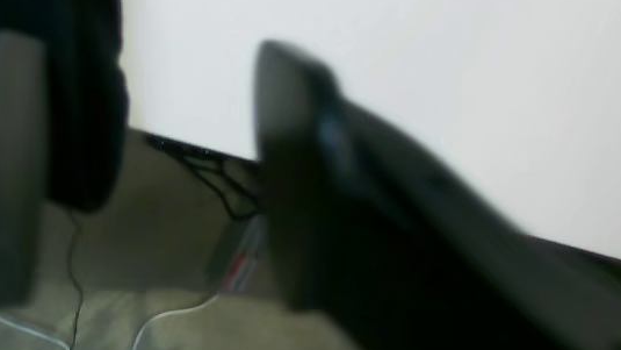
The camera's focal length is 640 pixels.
**Question:** Could you work out the distance between the spot at [175, 2] and the spot at [103, 313] (m)? Just the number.
**Answer:** 1.038

**Question:** Quick check: how far is the spot at [69, 295] from the spot at [131, 14] (m)? Just the number.
**Answer:** 0.990

**Question:** Can you measure the spot at [504, 108] to the spot at [161, 87] (m)? Just the number.
**Answer:** 0.138

